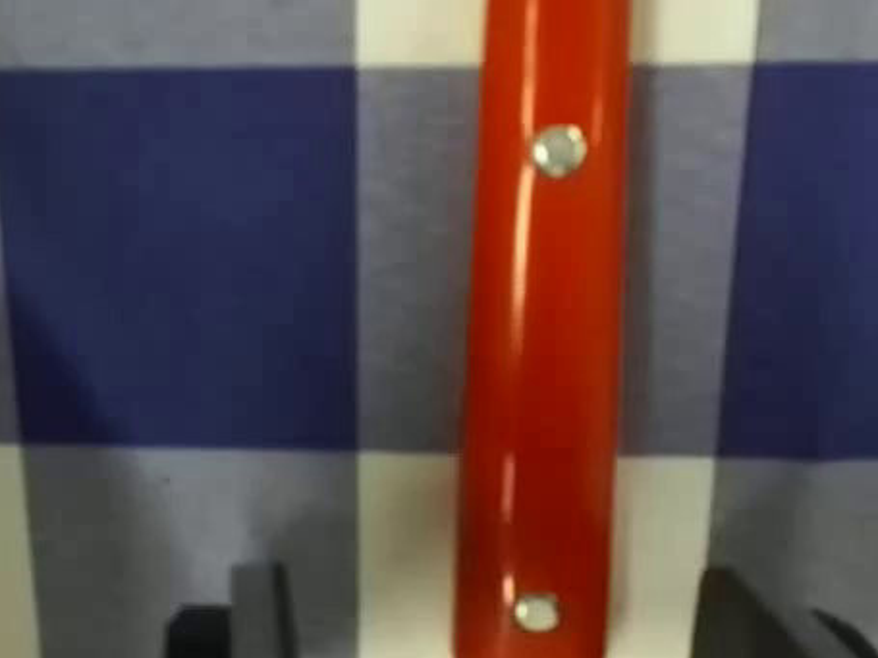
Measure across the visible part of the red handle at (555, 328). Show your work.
True size ~ 1.6 cm
Endpoints: (470, 324), (620, 331)
Size in pixels = sqrt((620 - 470)**2 + (331 - 324)**2) = 150 px
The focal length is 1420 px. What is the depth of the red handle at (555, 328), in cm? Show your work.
Distance = focal length * true size / size in pixels = 1420 * 1.6 / 150 = 15.1 cm
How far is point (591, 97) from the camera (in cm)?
14.5
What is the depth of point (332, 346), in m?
0.16
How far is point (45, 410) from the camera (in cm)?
17.0
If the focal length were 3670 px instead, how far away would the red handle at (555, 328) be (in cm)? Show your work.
Distance = focal length * true size / size in pixels = 3670 * 1.6 / 150 = 39.1 cm
